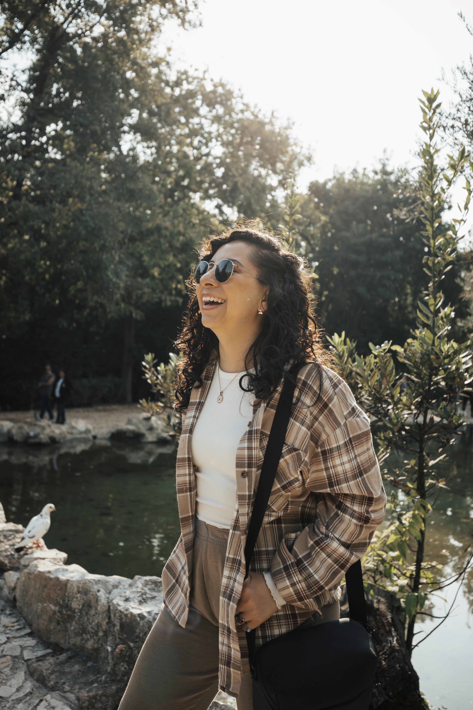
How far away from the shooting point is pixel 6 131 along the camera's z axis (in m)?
12.7

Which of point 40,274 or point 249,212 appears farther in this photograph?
point 249,212

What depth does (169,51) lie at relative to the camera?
52.2 feet

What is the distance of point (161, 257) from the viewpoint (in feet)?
59.3

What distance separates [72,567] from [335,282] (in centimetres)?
2400

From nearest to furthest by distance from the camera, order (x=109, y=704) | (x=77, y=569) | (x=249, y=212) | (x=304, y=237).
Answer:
1. (x=109, y=704)
2. (x=77, y=569)
3. (x=249, y=212)
4. (x=304, y=237)

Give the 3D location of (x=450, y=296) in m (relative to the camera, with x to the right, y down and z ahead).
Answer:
(10.47, -2.87, 25.50)

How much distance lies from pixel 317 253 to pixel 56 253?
1557 cm

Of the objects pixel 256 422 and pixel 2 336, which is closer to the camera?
pixel 256 422

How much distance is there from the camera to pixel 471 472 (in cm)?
1006

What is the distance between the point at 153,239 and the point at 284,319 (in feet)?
52.2

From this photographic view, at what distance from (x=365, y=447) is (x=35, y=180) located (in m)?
13.1

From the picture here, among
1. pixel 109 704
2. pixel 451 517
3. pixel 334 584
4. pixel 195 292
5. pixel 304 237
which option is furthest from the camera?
pixel 304 237

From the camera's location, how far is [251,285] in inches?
72.5

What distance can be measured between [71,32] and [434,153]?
13993mm

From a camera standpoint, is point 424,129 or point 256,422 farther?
point 424,129

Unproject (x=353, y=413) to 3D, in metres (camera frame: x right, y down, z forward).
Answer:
(0.35, 0.17, 1.55)

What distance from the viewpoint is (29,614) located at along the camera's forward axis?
3.59 m

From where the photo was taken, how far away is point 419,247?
24.9 metres

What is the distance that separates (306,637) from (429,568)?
219cm

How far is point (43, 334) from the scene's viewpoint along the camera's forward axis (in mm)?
19250

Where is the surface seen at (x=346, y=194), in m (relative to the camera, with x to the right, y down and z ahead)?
(5.68, -8.29, 26.95)

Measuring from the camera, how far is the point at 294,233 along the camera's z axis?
3729 mm
